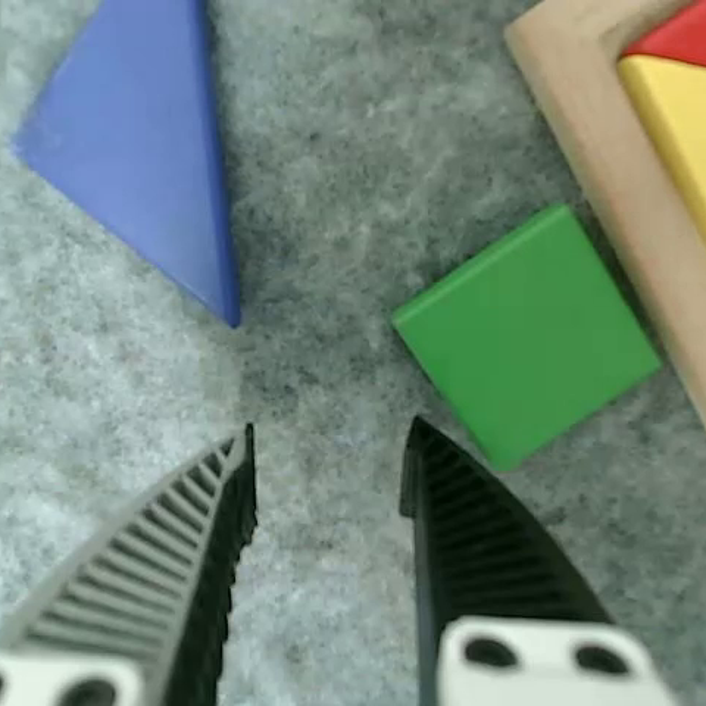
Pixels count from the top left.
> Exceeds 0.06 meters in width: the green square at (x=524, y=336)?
No
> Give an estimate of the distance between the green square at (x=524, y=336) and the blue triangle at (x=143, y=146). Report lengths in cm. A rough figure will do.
Approximately 7 centimeters.
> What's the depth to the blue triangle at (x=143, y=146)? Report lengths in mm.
That's 111 millimeters.
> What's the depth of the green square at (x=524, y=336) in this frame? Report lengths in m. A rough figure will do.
The green square at (x=524, y=336) sits about 0.12 meters away.
